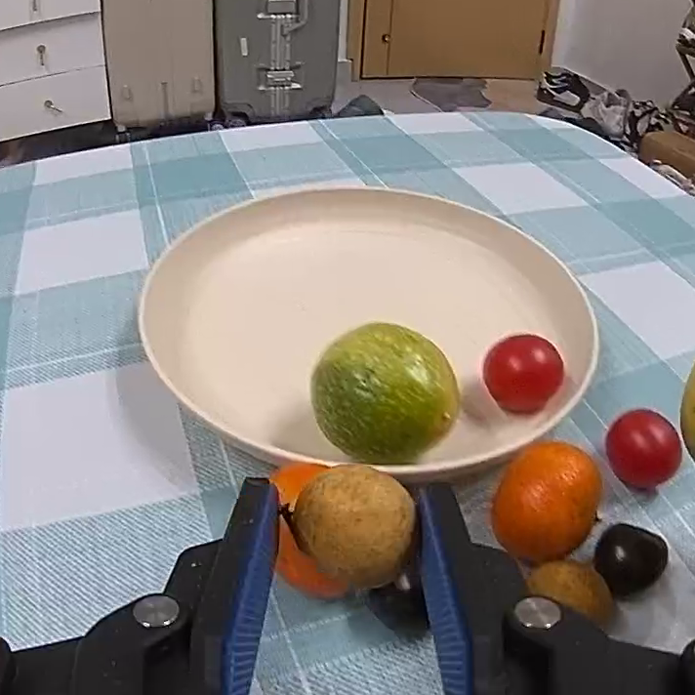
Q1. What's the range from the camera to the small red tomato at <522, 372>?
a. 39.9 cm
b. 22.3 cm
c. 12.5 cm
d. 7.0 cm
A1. b

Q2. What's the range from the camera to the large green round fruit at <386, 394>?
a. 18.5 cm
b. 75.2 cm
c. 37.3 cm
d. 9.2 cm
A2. a

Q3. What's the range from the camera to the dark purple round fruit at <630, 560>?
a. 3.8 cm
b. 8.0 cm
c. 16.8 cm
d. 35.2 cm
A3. c

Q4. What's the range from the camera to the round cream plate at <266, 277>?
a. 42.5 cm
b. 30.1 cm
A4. b

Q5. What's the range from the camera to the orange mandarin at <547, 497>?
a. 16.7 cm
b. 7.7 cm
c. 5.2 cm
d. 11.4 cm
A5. a

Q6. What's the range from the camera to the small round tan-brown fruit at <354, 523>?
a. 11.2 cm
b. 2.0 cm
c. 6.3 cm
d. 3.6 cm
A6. a

